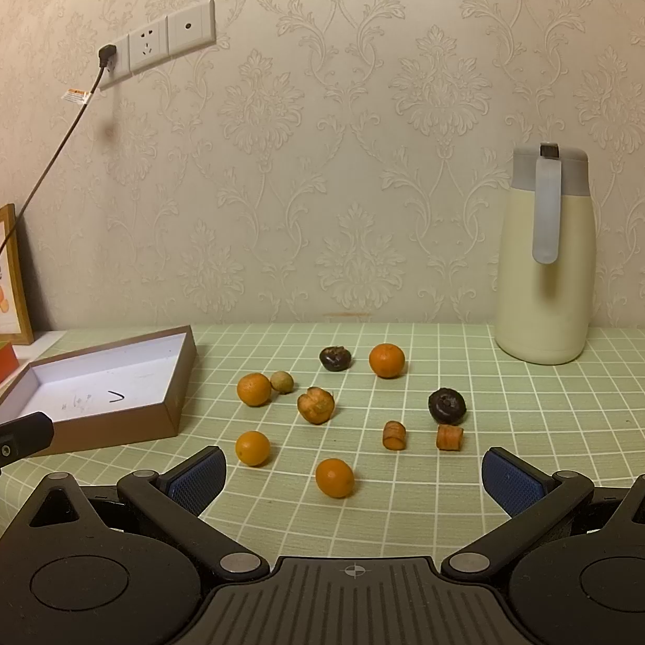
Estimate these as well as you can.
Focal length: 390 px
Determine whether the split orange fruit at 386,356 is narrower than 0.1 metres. Yes
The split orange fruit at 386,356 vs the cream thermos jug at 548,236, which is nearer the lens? Closer: the cream thermos jug
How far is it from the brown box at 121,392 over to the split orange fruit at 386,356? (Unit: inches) Straight line: 14.9 inches.
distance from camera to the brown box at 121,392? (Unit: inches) About 19.5 inches from the camera.
